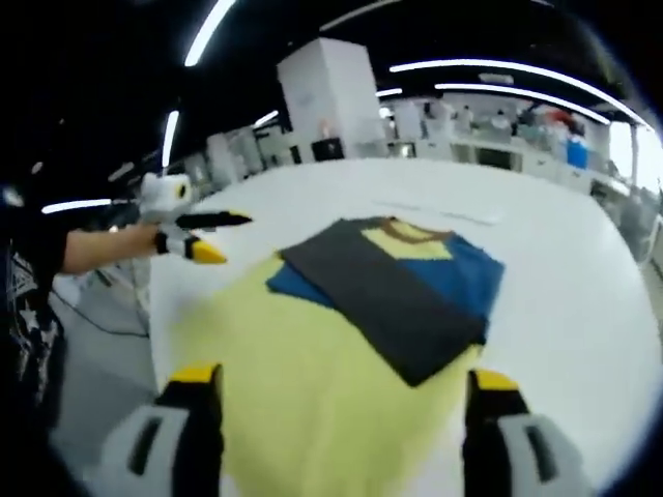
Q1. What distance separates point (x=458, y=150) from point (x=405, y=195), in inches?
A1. 87 in.

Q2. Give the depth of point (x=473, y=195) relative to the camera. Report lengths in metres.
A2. 0.46 m.

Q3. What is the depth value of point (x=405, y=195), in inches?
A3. 21 in.

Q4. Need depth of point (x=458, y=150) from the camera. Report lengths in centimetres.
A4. 197 cm.

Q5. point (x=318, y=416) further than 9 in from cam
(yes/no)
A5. No.

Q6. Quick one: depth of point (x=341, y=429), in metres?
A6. 0.14 m.

